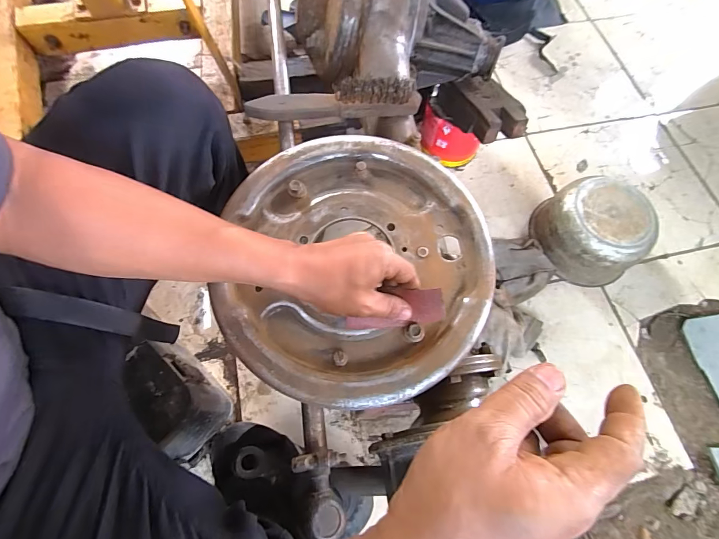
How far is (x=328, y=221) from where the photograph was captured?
408mm

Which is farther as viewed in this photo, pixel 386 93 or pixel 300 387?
pixel 386 93

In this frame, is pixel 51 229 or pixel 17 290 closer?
pixel 51 229

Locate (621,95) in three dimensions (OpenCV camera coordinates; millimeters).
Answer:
(706, -470, 964)

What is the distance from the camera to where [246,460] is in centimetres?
35.8

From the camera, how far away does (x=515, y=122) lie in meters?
0.661

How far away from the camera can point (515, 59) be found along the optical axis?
100.8 cm

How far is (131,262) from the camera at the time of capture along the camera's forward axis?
10.83 inches

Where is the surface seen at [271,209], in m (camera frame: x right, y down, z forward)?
(-0.103, -0.070, 0.417)

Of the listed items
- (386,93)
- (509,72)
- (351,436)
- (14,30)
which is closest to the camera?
(386,93)

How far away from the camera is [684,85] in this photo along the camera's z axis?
98.6cm

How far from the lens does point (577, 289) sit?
0.771m

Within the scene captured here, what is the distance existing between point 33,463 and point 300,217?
1.020ft

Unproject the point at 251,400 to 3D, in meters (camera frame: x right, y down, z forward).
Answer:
(-0.204, 0.247, 0.673)

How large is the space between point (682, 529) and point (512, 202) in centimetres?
67.2

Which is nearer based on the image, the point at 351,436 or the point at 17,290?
the point at 17,290

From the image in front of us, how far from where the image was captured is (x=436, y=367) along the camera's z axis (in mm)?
347

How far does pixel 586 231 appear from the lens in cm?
69.2

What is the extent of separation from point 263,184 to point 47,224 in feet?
0.662

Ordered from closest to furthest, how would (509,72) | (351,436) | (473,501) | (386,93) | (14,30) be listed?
1. (473,501)
2. (386,93)
3. (351,436)
4. (14,30)
5. (509,72)

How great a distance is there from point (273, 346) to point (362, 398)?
103 millimetres

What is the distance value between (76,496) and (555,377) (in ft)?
1.165

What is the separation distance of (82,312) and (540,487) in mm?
381
